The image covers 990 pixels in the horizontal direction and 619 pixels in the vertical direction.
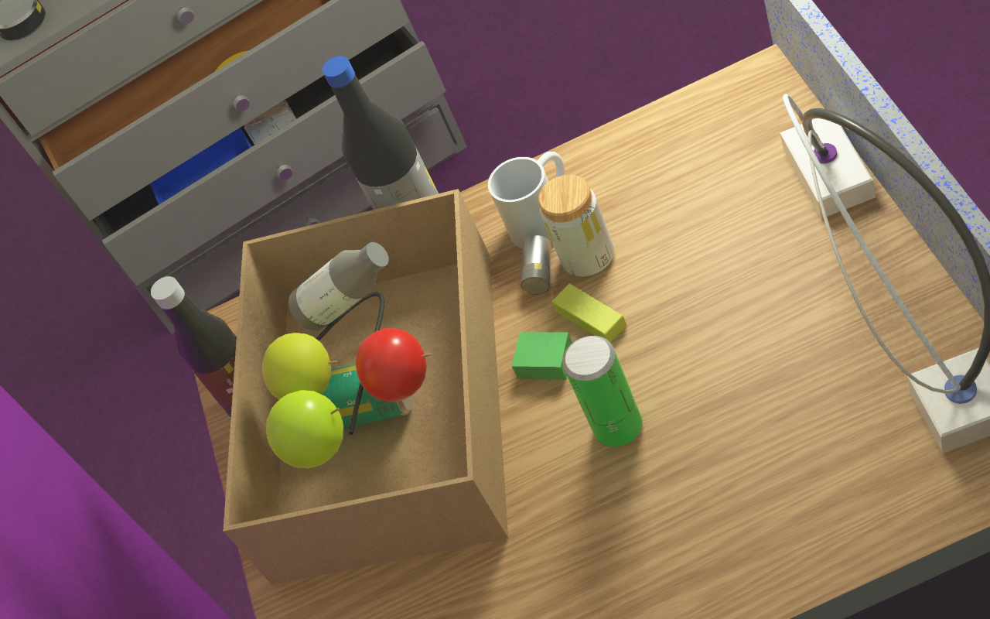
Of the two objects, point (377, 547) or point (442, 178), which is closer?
point (377, 547)

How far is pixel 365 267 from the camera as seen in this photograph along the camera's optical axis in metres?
1.60

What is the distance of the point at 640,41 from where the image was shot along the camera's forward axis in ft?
10.05

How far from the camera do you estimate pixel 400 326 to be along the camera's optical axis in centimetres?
172.9

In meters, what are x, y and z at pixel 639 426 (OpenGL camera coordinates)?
(0.149, -0.121, -1.542)

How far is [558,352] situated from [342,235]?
0.29m

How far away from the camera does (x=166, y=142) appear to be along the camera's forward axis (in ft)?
8.33

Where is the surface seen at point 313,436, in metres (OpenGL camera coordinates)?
(-0.180, -0.127, -1.487)

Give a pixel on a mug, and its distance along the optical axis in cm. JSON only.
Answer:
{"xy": [518, 186], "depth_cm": 174.7}

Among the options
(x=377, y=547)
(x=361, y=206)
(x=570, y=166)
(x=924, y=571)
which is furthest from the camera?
(x=361, y=206)

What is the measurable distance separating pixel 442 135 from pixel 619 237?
1295 mm

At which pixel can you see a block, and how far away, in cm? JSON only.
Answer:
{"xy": [588, 312], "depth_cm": 163.8}

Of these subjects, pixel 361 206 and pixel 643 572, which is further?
pixel 361 206

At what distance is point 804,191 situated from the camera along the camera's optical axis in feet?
5.50

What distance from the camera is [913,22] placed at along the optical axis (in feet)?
9.43

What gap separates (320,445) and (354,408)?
0.300 feet

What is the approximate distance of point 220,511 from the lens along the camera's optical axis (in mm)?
2665

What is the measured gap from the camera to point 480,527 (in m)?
1.50

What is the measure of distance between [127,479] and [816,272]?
159.4cm
